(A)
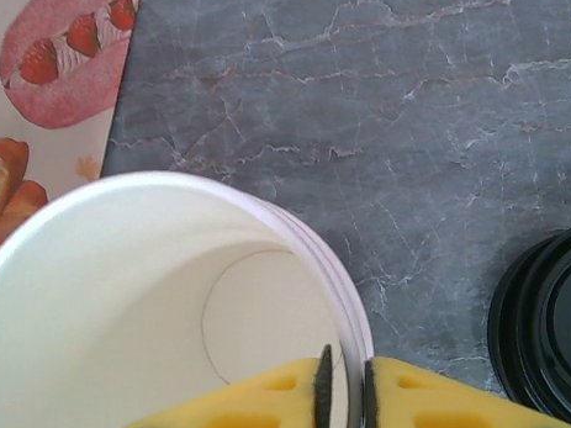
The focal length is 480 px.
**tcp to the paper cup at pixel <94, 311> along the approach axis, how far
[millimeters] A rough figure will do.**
Around 35 mm to go.

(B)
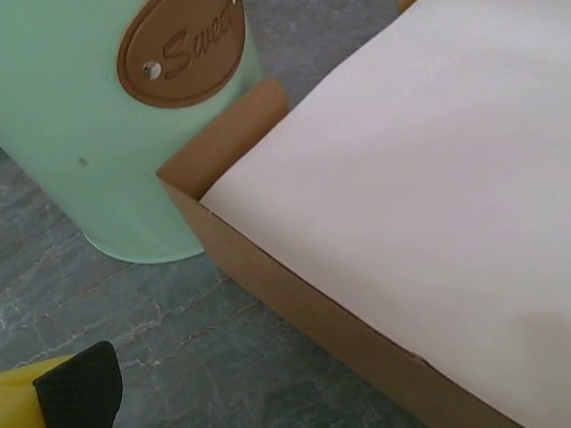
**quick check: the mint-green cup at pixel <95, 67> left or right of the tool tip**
For the mint-green cup at pixel <95, 67>, it's left.

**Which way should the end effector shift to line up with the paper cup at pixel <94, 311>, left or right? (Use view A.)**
Left for the paper cup at pixel <94, 311>.

